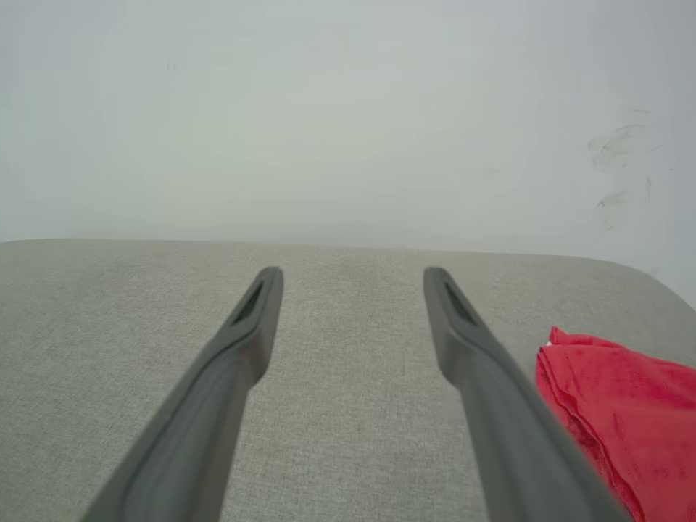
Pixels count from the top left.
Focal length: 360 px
What's the z-distance of the spot at pixel (655, 324) from the camera? Measure in inches.
14.0 inches
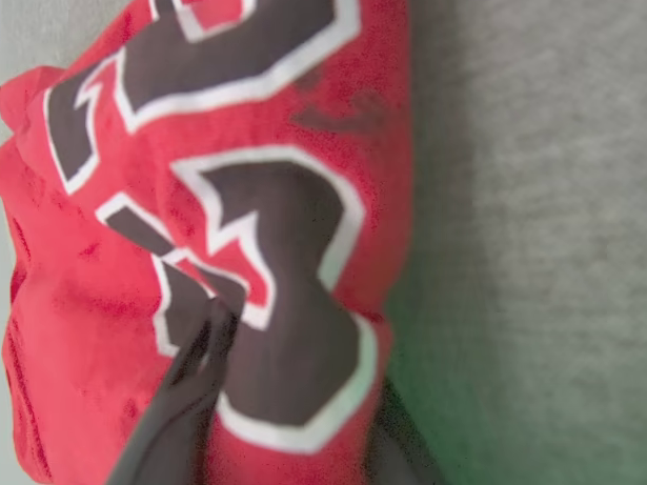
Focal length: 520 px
What's the z-distance of the spot at pixel (56, 43) from the camera? Measure in inches.
9.3 inches
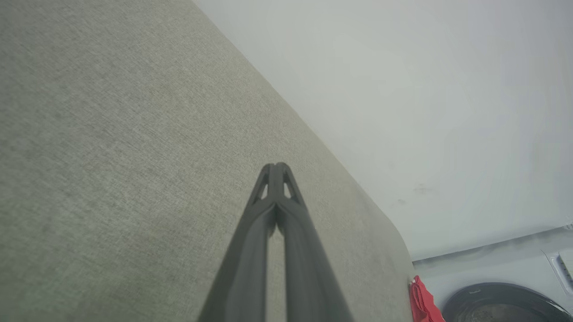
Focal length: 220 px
What's the z-distance of the spot at pixel (54, 66) from the camera? Measure in inches.
5.8 inches
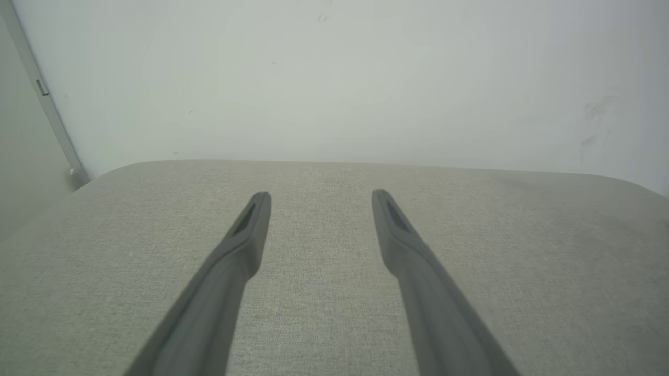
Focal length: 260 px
What's the z-distance of the spot at pixel (439, 29) from the camera? Measure in inches.
21.8 inches
